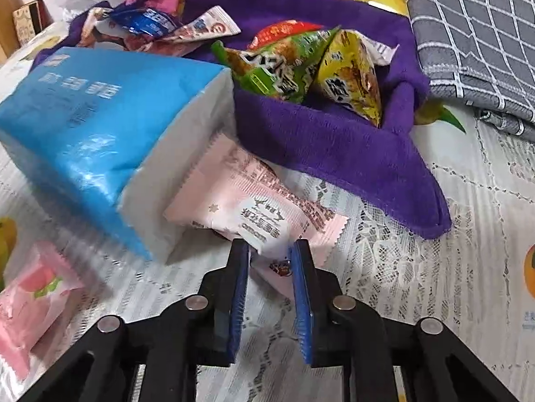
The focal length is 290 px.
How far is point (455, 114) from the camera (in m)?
0.197
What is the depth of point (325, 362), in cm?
6.3
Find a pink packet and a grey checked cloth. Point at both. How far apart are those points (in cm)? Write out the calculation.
Pink packet: pixel (231, 192), depth ≈ 12.8 cm
Grey checked cloth: pixel (496, 49), depth ≈ 21.2 cm
Difference in the image plane ≈ 29.1 cm
Depth difference = 21.2 - 12.8 = 8.4 cm
Distance = √(difference in the image plane² + depth difference²) = √(29.1² + 8.4²) = 30.3 cm
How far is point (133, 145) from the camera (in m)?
0.099
